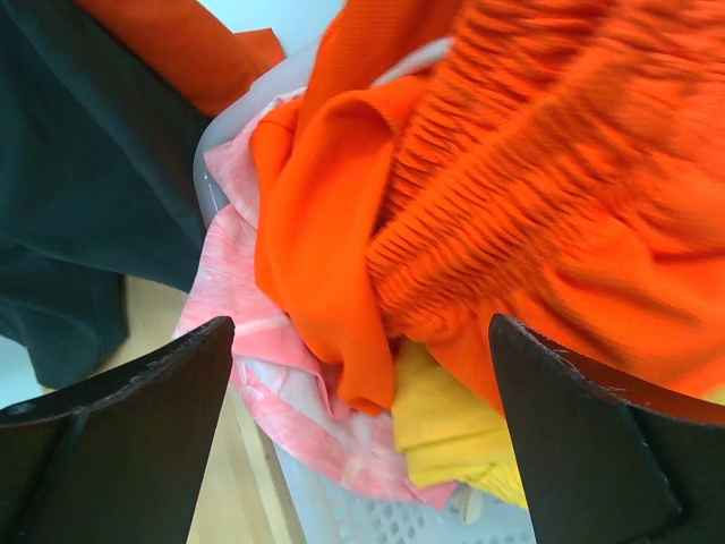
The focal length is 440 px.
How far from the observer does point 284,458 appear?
25.7 cm

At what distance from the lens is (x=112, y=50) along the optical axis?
231 millimetres

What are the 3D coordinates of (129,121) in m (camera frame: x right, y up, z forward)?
(-0.126, 0.082, 0.233)

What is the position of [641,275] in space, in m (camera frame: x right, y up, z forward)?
(0.080, 0.000, 0.128)

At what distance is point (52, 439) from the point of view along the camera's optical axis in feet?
0.210

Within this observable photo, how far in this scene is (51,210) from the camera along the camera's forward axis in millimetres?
328

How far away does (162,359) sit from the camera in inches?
4.13

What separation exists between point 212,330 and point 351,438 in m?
0.179

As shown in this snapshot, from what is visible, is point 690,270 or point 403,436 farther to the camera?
point 403,436

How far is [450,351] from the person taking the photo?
193 millimetres

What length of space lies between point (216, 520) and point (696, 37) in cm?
46.3

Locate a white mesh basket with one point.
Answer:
(339, 510)

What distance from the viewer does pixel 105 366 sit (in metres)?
0.461

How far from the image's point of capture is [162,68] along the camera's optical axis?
255 mm

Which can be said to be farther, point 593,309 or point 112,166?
point 112,166

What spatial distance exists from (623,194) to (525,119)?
35 mm

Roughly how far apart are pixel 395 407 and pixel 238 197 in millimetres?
162

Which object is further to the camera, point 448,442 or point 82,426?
point 448,442
